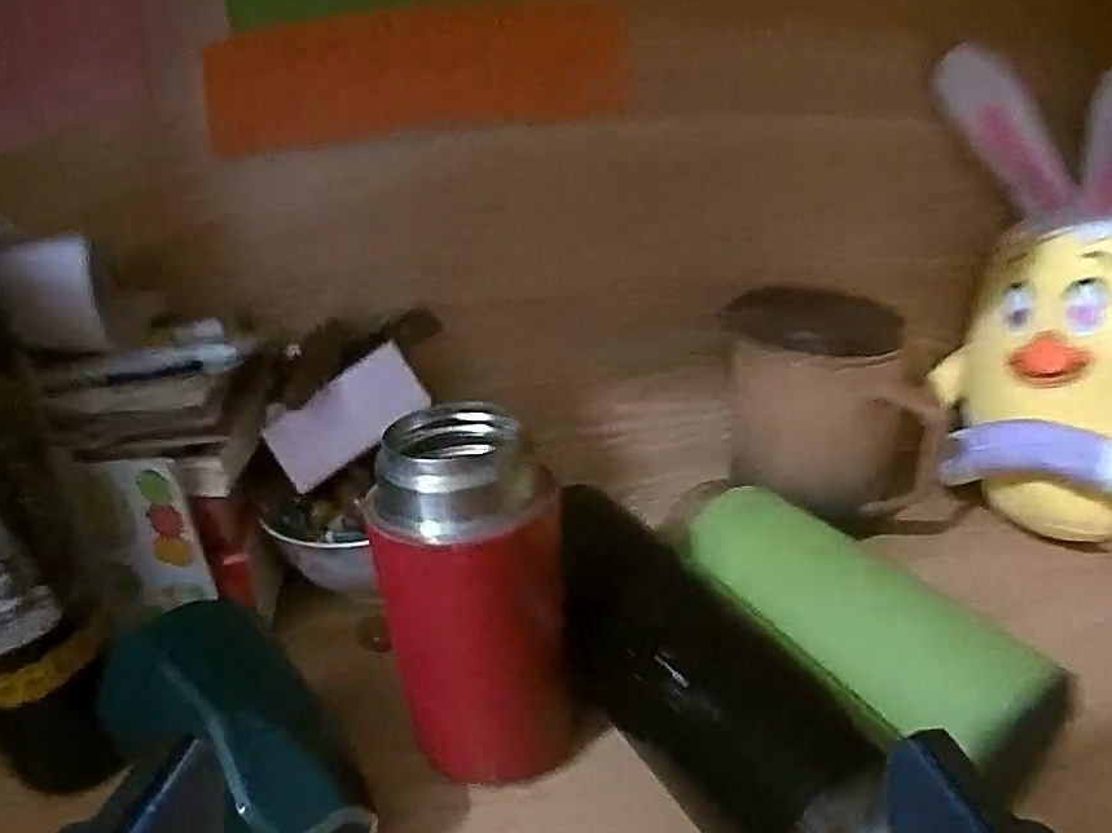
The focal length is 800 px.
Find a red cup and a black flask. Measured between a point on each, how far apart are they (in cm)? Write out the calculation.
Red cup: pixel (473, 595), depth ≈ 23.5 cm
Black flask: pixel (712, 699), depth ≈ 23.2 cm
Offset in the image plane ≈ 7.8 cm
Depth offset = 23.5 - 23.2 = 0.3 cm
Total distance = √(offset in the image plane² + depth offset²) = √(7.8² + 0.3²) = 7.8 cm
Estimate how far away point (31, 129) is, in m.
0.312
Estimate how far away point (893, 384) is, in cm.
35.1
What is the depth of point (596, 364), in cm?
43.0
